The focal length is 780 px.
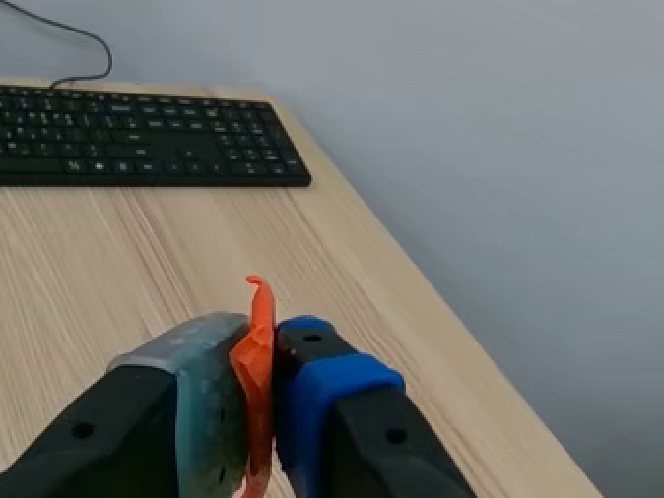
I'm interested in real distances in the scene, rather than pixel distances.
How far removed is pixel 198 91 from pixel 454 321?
34.4 cm

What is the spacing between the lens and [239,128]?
27.95 inches

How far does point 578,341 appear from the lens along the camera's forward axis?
883 millimetres

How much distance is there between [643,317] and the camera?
33.45 inches

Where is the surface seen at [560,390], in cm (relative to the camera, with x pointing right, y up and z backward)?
(27.9, -17.3, -92.6)

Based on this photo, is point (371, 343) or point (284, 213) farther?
point (284, 213)

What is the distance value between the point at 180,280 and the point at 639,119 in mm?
467

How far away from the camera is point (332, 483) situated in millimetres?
101

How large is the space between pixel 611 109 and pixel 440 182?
0.18 meters

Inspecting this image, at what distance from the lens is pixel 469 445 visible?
51.7cm

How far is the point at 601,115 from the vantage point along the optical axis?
75.0 centimetres

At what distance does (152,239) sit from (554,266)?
1.509 ft

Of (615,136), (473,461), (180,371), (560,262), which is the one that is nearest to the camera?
(180,371)

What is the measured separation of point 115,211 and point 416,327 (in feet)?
0.80

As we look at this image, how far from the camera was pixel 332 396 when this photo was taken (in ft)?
0.32

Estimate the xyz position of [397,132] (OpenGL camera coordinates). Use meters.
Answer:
(0.066, 0.117, -0.804)

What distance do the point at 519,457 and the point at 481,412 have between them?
42 mm

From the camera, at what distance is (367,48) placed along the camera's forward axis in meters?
0.77

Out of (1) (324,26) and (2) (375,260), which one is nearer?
(2) (375,260)

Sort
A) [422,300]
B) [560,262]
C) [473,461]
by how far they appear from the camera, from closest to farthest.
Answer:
[473,461] < [422,300] < [560,262]

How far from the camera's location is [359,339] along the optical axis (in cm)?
56.4

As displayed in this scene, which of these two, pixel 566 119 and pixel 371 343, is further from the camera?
pixel 566 119

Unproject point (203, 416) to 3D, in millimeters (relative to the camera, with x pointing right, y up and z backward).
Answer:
(-18, -24, -107)
